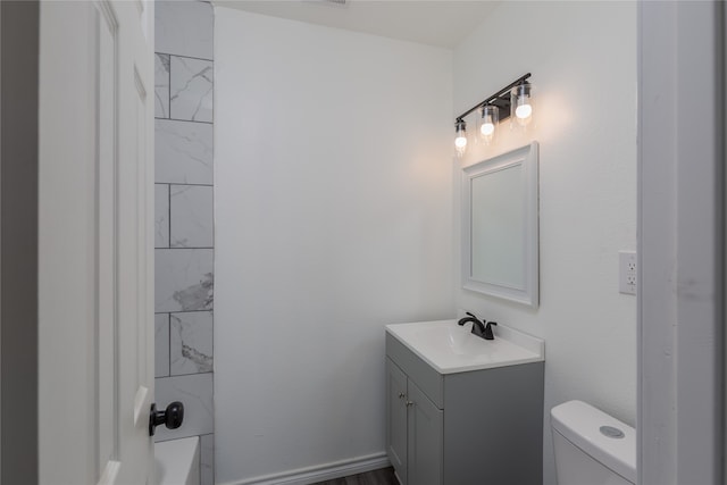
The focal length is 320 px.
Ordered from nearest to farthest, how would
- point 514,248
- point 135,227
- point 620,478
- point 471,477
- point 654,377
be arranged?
point 654,377 → point 135,227 → point 620,478 → point 471,477 → point 514,248

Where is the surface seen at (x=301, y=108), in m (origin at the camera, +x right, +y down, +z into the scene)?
(-0.34, -0.73, 1.72)

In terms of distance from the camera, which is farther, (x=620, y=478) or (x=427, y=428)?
(x=427, y=428)

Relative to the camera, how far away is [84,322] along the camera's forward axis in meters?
0.35

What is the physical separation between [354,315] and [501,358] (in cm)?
79

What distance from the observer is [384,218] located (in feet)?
6.07

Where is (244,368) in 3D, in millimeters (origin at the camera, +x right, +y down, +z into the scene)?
(-613, 651, 1644)

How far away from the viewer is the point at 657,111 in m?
0.31

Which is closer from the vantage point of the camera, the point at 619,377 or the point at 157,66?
the point at 619,377

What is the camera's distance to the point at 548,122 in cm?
130

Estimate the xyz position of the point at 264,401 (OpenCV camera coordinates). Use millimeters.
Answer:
(-521, 834, 1668)

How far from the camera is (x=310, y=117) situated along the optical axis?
5.70ft

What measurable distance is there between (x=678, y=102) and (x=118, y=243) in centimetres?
70

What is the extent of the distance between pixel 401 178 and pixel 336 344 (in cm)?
102

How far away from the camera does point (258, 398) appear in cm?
166

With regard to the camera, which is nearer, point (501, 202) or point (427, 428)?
point (427, 428)

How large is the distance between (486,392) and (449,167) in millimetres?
1278

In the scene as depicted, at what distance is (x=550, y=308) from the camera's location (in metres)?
1.29

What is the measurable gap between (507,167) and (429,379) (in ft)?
3.37

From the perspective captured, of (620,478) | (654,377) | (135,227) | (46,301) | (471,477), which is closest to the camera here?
(46,301)

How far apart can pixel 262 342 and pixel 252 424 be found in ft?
1.39

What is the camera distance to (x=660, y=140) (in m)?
0.30

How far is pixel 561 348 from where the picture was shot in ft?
4.06
